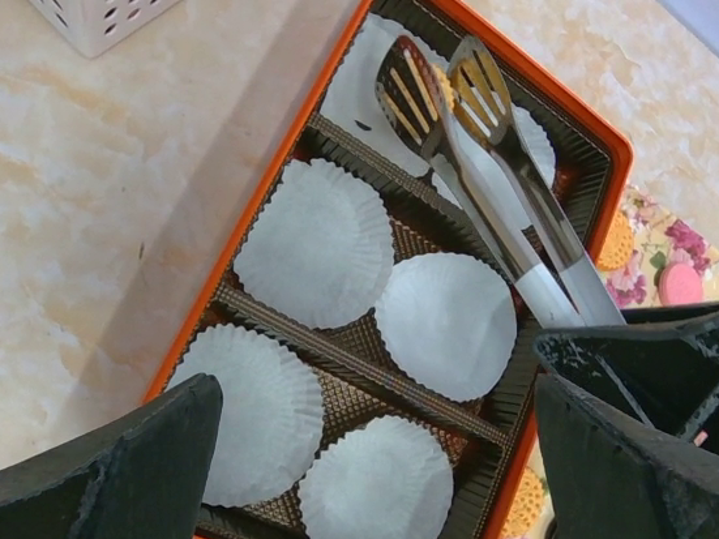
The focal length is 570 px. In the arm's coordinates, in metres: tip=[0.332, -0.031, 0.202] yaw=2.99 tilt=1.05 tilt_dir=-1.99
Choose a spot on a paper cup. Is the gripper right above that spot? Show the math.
Paper cup: pixel (270, 420)
Spot straight below the gripper: (242, 383)
Offset right in the picture ≈ 0.015 m
Offset up in the picture ≈ -0.020 m
Picture right, in the arm's axes = (cos(yaw), sin(yaw)) = (cos(2.99), sin(2.99)) = (-0.989, 0.151)
Picture up, in the arm's axes = (-sin(yaw), cos(yaw)) = (-0.151, -0.989)
Move = offset right × picture right + offset up × picture up = 0.015 × (-0.989, 0.151) + (-0.020) × (-0.151, -0.989) = (-0.012, 0.022) m
Goal = tip + move = (0.332, -0.031) + (-0.012, 0.022) = (0.320, -0.009) m
Distance to move = √((-0.012)² + 0.022²) = 0.025 m
Lined up (within 0.02 m)? 0.025 ≥ 0.02, so no
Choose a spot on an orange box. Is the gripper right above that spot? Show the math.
Orange box: pixel (482, 430)
Spot straight below the gripper: (242, 383)
Offset right in the picture ≈ 0.132 m
Offset up in the picture ≈ -0.026 m
Picture right, in the arm's axes = (cos(yaw), sin(yaw)) = (cos(2.99), sin(2.99)) = (-0.989, 0.151)
Picture up, in the arm's axes = (-sin(yaw), cos(yaw)) = (-0.151, -0.989)
Move = offset right × picture right + offset up × picture up = 0.132 × (-0.989, 0.151) + (-0.026) × (-0.151, -0.989) = (-0.127, 0.046) m
Goal = tip + move = (0.332, -0.031) + (-0.127, 0.046) = (0.205, 0.015) m
Distance to move = √((-0.127)² + 0.046²) = 0.135 m
Lined up (within 0.02 m)? 0.135 ≥ 0.02, so no
